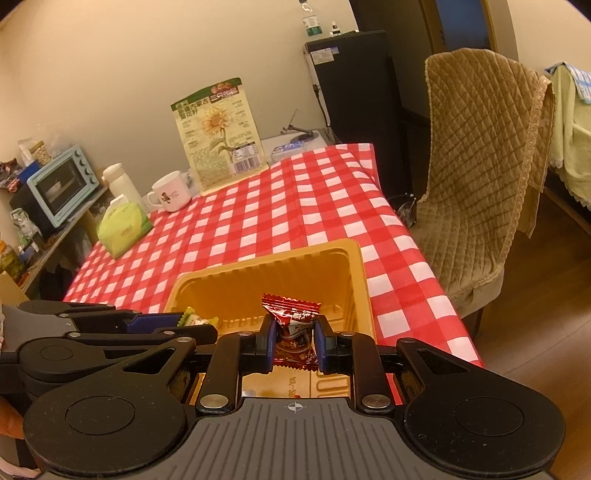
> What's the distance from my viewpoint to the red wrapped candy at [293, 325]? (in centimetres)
13.6
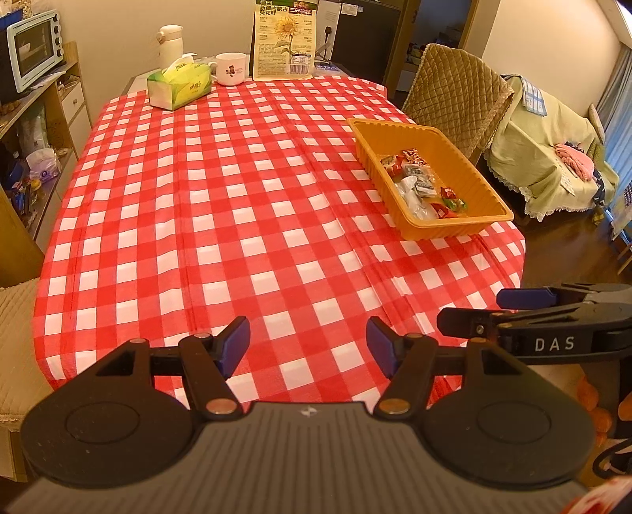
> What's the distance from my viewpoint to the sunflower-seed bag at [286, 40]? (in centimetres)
70.4
